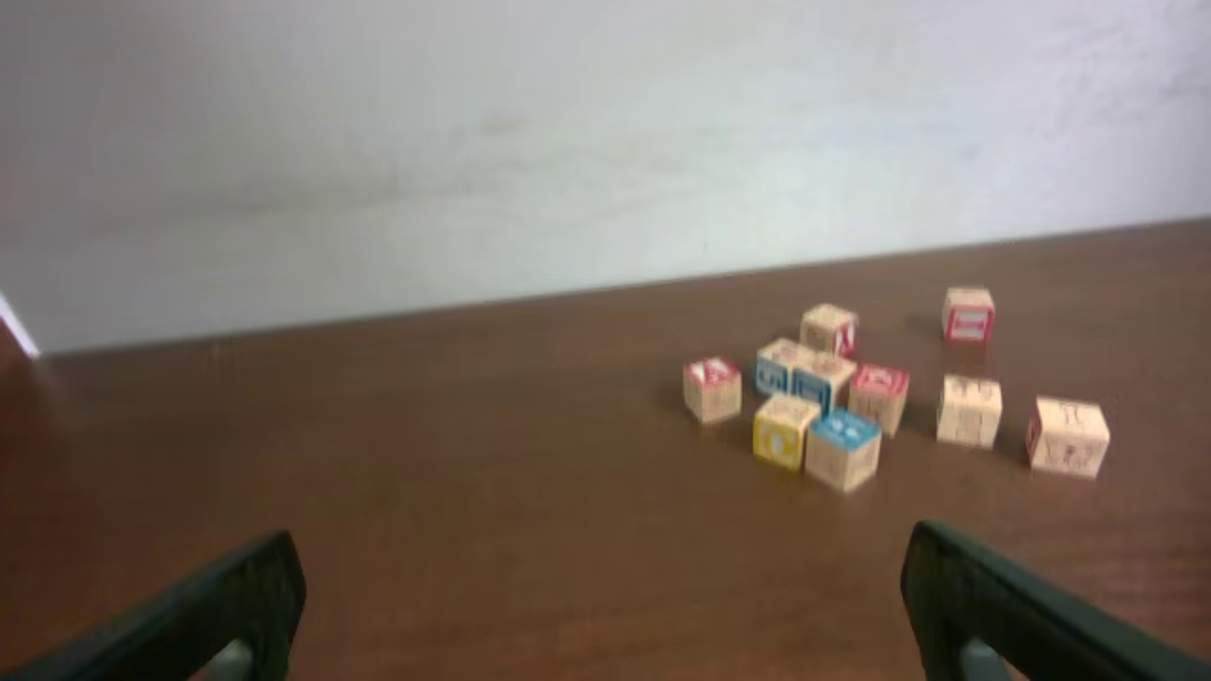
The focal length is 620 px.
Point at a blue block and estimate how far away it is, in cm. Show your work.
Location: (842, 428)
Edges: (821, 418), (867, 440)
Size in pixels = √((867 - 821)² + (440 - 418)²) = 51 px
Real size ≈ 2.8 cm
Distance = focal length · real size / size in pixels = 620 · 2.8 / 51 = 34.0 cm
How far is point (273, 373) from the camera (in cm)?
54.7
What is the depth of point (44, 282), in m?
0.608
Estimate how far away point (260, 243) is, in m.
0.603
